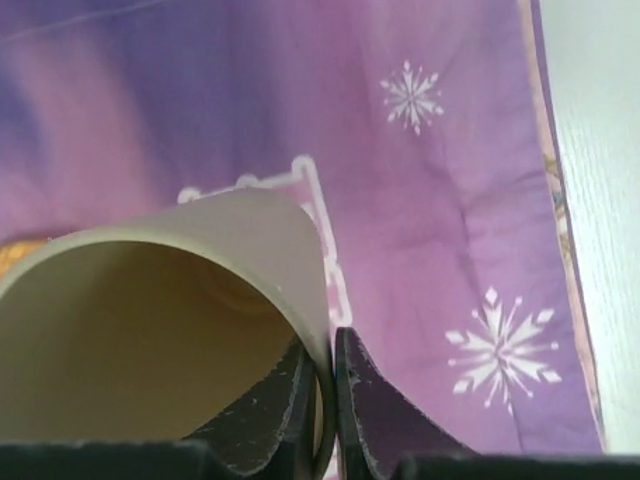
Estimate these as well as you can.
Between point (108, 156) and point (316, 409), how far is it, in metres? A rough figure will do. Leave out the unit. 0.26
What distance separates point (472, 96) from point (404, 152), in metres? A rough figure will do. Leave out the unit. 0.04
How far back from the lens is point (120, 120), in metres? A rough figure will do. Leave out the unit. 0.30
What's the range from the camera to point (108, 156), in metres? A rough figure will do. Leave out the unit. 0.31
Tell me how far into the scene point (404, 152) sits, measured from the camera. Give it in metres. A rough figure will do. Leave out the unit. 0.29
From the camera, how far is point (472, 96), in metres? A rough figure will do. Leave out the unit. 0.28
